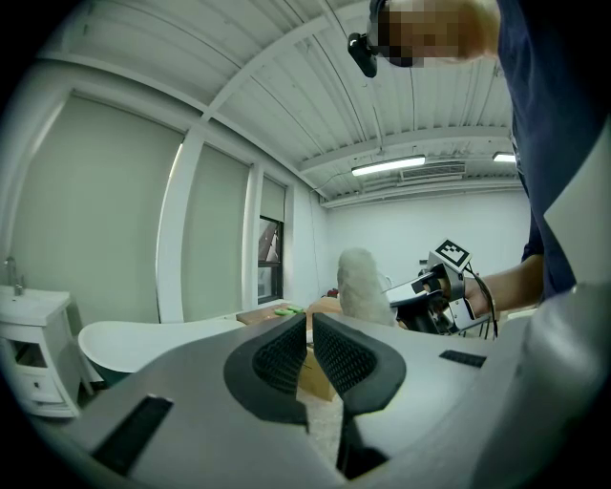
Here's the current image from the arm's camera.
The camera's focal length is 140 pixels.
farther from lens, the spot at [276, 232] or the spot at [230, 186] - the spot at [276, 232]
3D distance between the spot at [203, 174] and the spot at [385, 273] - 3.56 m
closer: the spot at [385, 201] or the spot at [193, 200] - the spot at [193, 200]
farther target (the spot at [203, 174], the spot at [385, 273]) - the spot at [385, 273]
